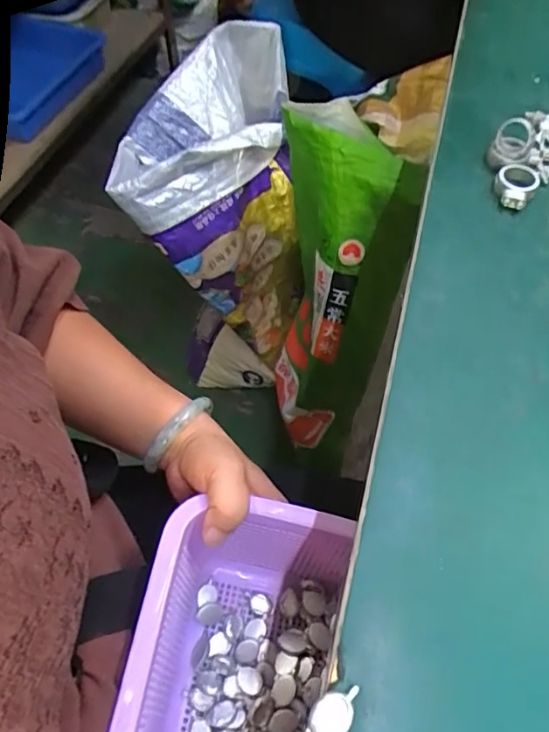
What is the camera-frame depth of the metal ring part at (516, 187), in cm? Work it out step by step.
Edge pixels: (516, 163), (516, 211)
Real size parallel to the image plane ~ 3.1 cm
Size in pixels = 211 - 163 = 48 px
Focal length ~ 530 px
Distance = focal length * real size / size in pixels = 530 * 3.1 / 48 = 34.2 cm
